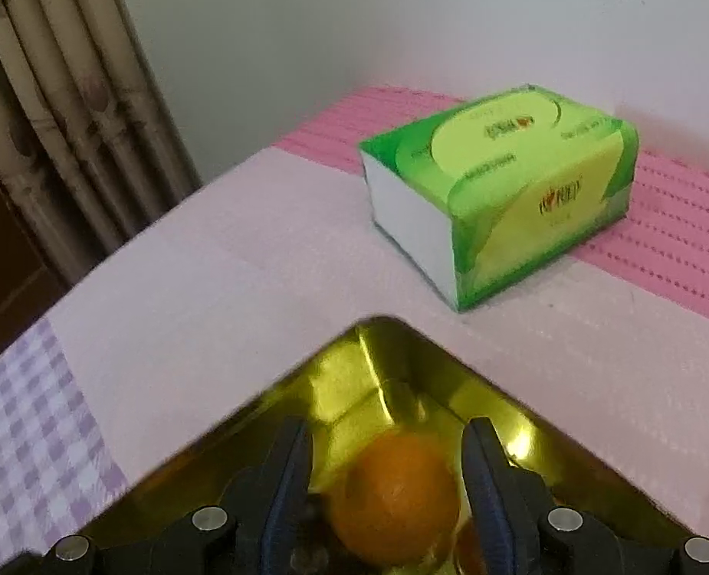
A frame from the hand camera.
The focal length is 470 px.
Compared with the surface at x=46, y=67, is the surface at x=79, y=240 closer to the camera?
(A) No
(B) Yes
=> A
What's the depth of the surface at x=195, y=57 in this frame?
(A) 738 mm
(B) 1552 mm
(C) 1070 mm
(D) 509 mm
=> A
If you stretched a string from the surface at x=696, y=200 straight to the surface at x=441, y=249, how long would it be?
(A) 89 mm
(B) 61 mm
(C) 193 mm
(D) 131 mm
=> C
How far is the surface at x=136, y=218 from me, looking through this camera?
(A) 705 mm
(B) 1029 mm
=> B
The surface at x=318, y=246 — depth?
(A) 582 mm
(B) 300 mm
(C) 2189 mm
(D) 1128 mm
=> B
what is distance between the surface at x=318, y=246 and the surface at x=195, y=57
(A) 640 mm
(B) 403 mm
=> A
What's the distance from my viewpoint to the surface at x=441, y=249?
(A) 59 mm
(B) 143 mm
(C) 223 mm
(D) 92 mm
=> C
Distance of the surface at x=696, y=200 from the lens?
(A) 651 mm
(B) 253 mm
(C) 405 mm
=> B
